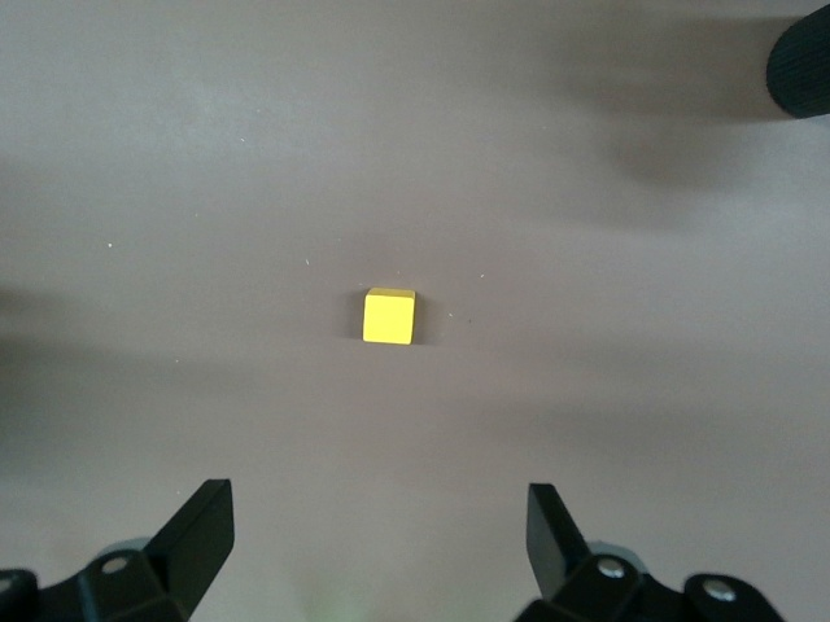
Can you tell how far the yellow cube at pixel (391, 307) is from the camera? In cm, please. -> 51 centimetres.
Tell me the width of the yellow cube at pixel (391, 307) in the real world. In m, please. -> 0.05 metres.
